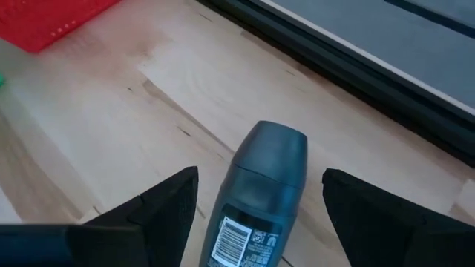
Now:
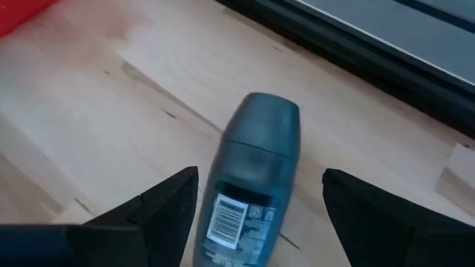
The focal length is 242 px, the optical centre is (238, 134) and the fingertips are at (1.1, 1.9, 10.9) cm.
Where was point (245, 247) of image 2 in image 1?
out of view
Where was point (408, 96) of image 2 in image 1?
[418, 127]
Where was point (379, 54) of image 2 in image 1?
[380, 79]
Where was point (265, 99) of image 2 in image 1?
[274, 128]
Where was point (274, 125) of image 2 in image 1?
[281, 155]
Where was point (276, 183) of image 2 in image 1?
[280, 211]
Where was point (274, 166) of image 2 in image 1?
[279, 194]
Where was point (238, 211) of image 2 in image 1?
[242, 234]
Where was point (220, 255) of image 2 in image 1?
out of view
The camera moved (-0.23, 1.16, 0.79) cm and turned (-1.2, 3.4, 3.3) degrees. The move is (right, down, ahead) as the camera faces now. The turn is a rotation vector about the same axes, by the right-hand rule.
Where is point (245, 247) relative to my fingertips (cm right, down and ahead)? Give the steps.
Same point in image 1: out of view, so can't triangulate
Estimated depth ≈ 11.3 cm
Right of the camera = (x - centre x) · depth / focal length = (245 - 238) · 11.3 / 242 = 0.3 cm
Down from the camera = (y - centre y) · depth / focal length = (247 - 134) · 11.3 / 242 = 5.3 cm
From the fingertips = (right, down, depth) - fingertips = (0.3, 5.3, 11.3) - (1.1, 1.9, 10.9) = (-0.8, 3.4, 0.4) cm
Between the fingers? no
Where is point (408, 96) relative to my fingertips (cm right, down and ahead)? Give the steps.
Same point in image 1: (418, 127)
Lens distortion: small
Without the rotation = (418, 127) rotated by (1.2, -3.4, -3.3) degrees = (396, 113)
Parallax in y = 113 - 96 = 17 px
Pixels from centre = 113 - 134 = -21 px
Depth = (focal length · move down - pixels from centre · move ahead) / parallax = (242 · 1.16 - (-21) · 0.79) / 17 = (280.72 - (-16.59)) / 17 = 297.31 / 17 = 17.5 cm
Right of the camera ≈ 12.5 cm
Down from the camera ≈ -2.8 cm
From the fingertips = (right, down, depth) - fingertips = (12.5, -2.8, 17.5) - (1.1, 1.9, 10.9) = (11.4, -4.7, 6.6) cm
Between the fingers? no
